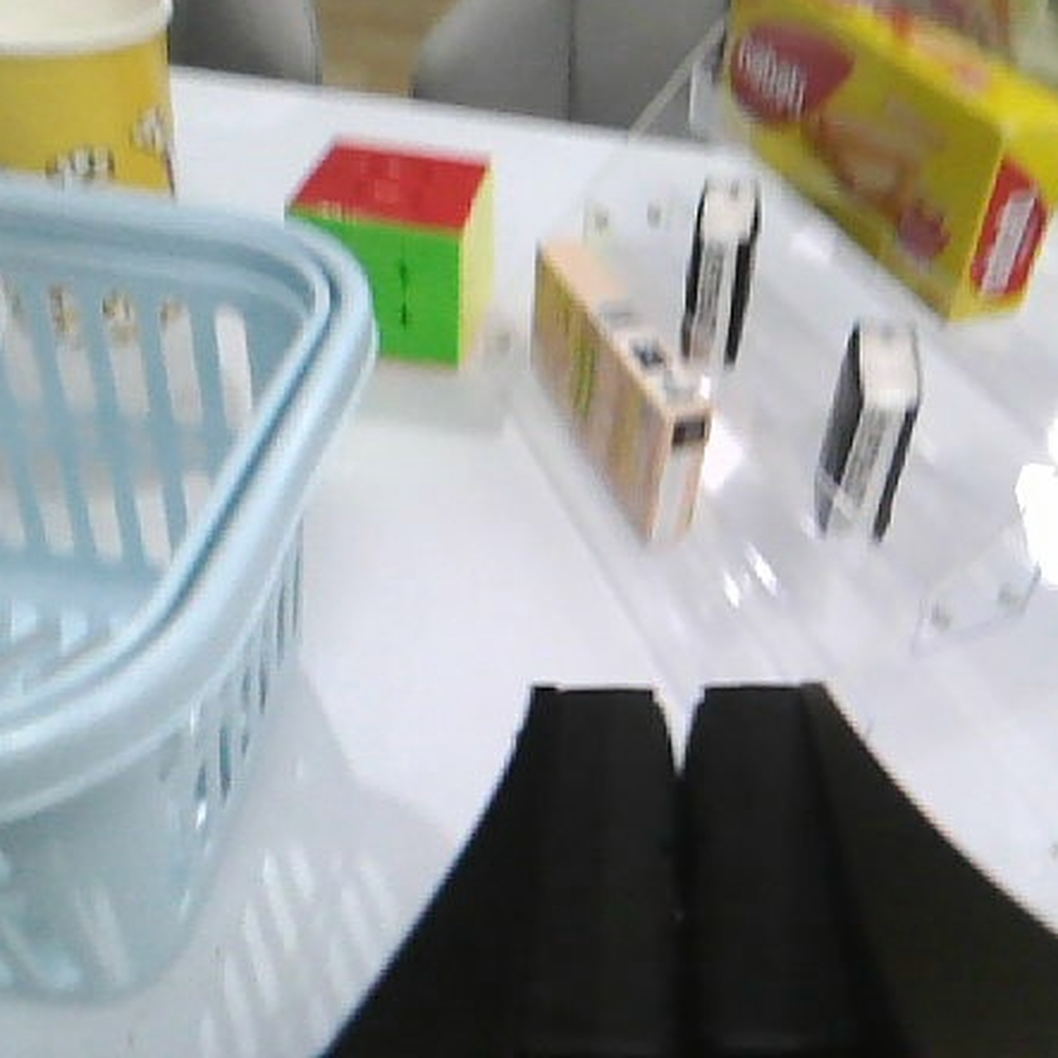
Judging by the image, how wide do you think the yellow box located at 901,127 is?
about 3.4 in

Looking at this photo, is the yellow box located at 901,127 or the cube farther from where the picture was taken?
the cube

